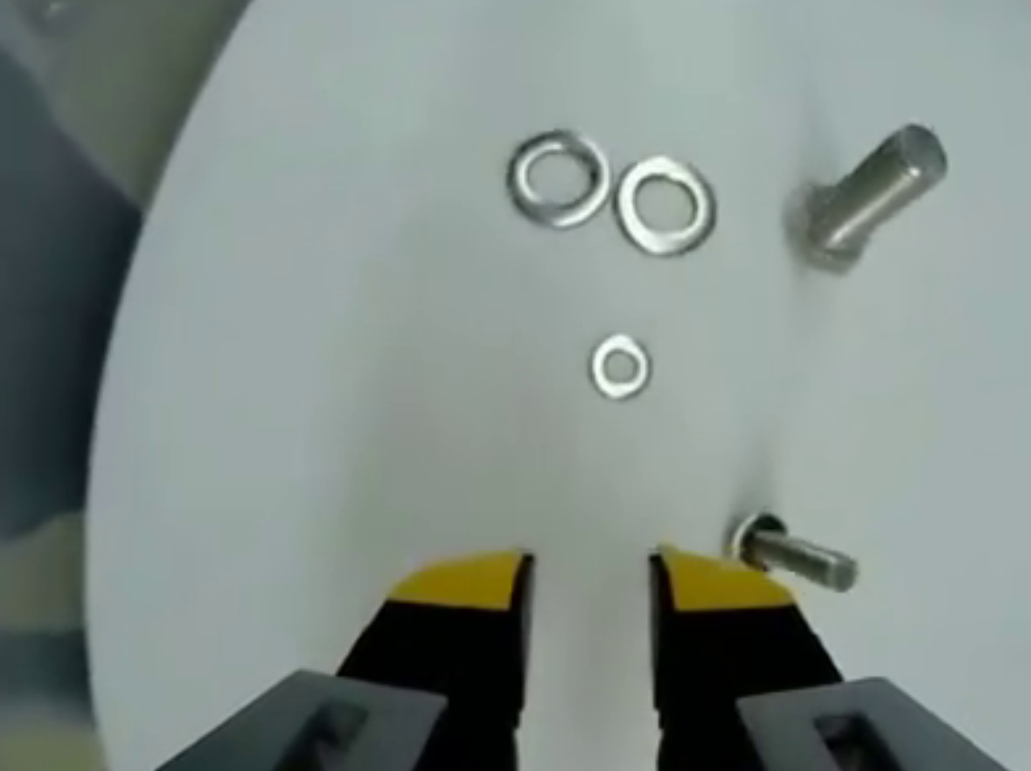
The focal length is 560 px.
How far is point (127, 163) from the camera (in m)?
0.186
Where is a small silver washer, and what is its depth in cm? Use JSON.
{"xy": [654, 169], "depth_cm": 18.7}
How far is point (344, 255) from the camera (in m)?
0.176
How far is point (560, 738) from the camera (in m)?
0.142
